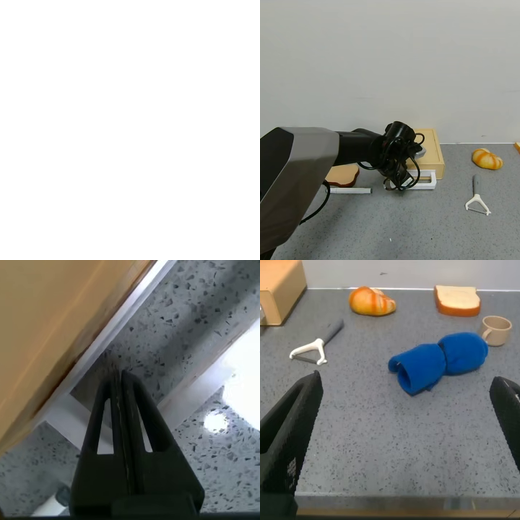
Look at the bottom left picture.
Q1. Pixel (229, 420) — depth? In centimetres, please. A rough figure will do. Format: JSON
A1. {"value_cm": 15}

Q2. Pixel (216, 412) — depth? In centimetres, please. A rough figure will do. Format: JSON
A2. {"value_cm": 15}

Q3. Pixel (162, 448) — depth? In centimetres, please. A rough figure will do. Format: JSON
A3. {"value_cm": 9}

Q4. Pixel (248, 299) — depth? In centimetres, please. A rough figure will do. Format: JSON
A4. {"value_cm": 14}

